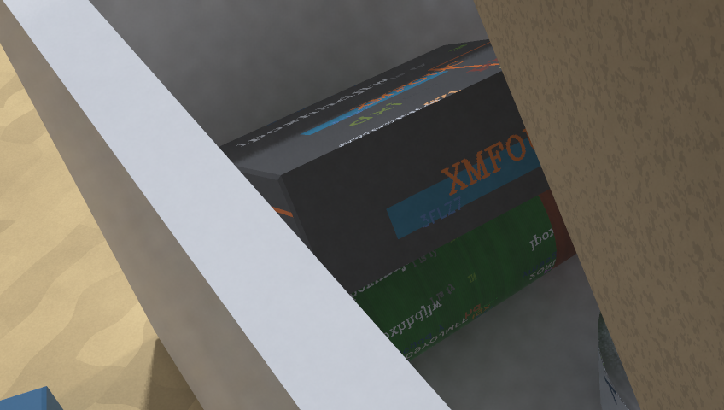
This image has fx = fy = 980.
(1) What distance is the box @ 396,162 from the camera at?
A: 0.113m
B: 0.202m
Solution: B
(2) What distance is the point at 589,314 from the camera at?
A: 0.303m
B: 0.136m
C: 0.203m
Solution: A
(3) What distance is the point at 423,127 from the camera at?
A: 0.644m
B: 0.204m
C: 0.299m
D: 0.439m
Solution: B
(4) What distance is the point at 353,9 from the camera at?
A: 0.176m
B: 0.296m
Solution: B
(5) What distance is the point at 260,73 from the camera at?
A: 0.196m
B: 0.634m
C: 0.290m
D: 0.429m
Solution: C
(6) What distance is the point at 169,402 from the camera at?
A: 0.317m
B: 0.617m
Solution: A
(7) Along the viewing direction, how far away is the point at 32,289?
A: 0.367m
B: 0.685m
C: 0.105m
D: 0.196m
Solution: A
